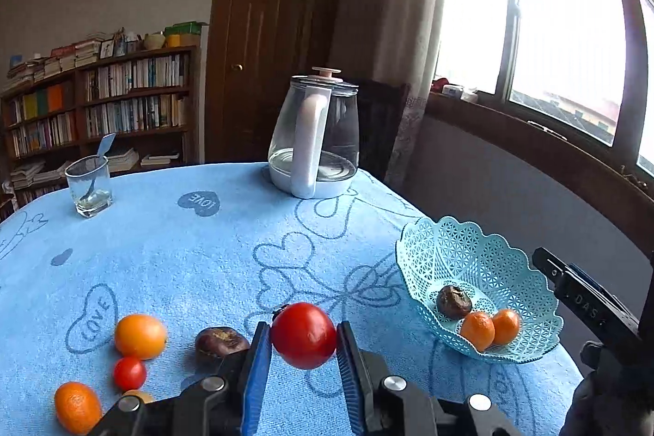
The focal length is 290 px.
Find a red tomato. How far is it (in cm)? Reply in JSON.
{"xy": [302, 332], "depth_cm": 11.3}
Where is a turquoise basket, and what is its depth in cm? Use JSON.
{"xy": [436, 255], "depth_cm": 33.5}
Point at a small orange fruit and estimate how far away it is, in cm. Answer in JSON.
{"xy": [477, 328], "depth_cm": 22.5}
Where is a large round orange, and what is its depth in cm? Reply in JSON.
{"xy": [140, 336], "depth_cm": 18.3}
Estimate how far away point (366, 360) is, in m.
0.092
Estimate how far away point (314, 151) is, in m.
0.363
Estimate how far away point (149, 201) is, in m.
0.389
